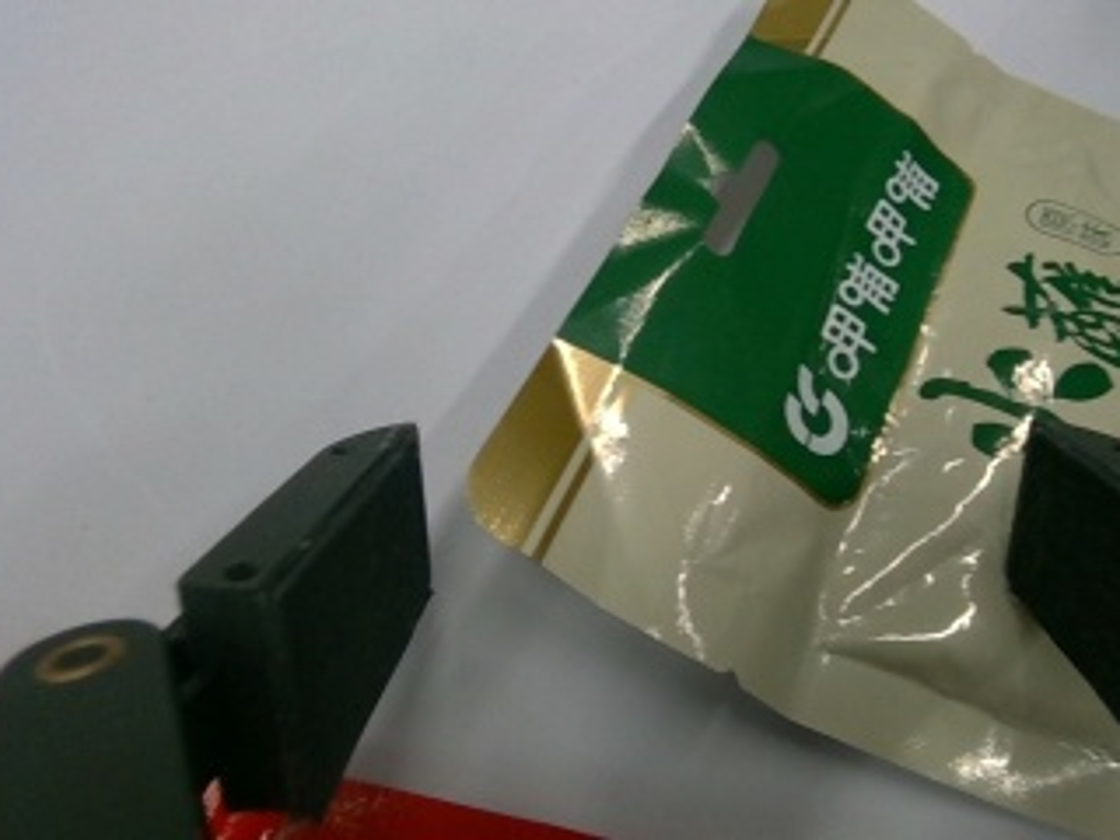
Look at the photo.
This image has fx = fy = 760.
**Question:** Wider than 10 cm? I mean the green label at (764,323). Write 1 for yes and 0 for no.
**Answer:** 0

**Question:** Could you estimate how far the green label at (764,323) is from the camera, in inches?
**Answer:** approximately 4.3 in

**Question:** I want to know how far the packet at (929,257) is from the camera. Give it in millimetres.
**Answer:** approximately 127 mm

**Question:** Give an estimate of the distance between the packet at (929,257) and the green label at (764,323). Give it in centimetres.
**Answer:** approximately 3.7 cm

